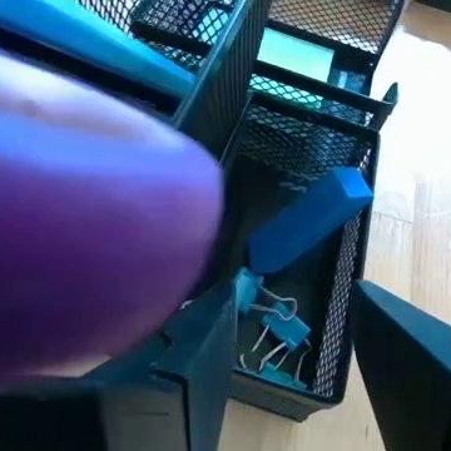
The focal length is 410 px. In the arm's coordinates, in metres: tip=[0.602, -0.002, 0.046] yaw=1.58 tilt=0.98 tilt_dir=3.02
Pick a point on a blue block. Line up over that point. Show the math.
Blue block: at (307, 219)
Going straight down, the gripper lands at: (255, 349)
Error right in the image ~ 0.013 m
Error up in the image ~ 0.037 m
Image right, in the arm's axes = (cos(yaw), sin(yaw)) = (cos(1.58), sin(1.58)) = (-0.009, 1.000)
Image up, in the arm's axes = (-sin(yaw), cos(yaw)) = (-1.000, -0.009)
Move = error right * image right + error up * image up = 0.013 * (-0.009, 1.000) + 0.037 * (-1.000, -0.009) = (-0.037, 0.013) m
Target = tip + move = (0.602, -0.002) + (-0.037, 0.013) = (0.565, 0.011) m
Length of the move = sqrt((-0.037)**2 + 0.013**2) = 0.039 m
Lined up before the move (within 0.02 m)? 0.039 >= 0.02, so no
